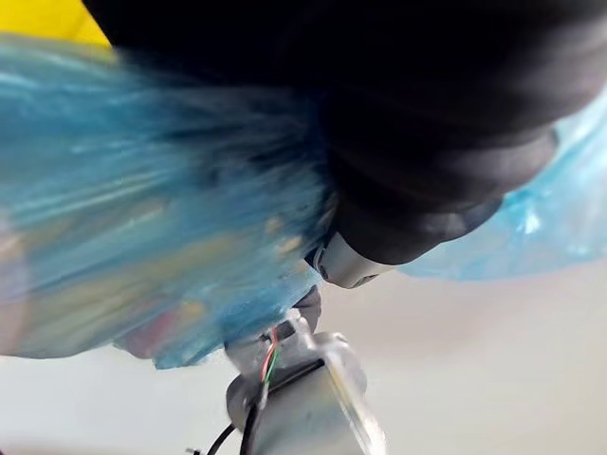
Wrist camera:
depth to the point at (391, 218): 74 millimetres
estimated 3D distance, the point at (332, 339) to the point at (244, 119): 145 millimetres
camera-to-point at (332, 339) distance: 178 millimetres
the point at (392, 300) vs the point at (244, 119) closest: The point at (244, 119)
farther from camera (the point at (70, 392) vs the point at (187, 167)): The point at (70, 392)
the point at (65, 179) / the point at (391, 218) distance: 71 millimetres
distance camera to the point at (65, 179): 56 millimetres
